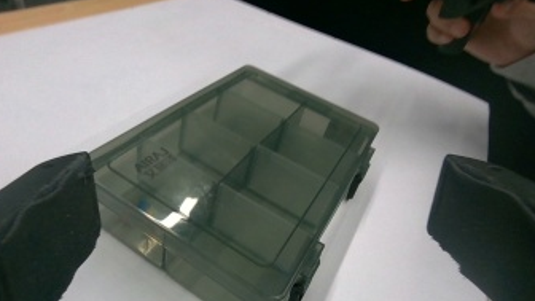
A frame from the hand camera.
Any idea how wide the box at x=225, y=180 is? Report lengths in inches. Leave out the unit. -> 5
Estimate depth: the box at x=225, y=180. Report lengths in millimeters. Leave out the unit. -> 219
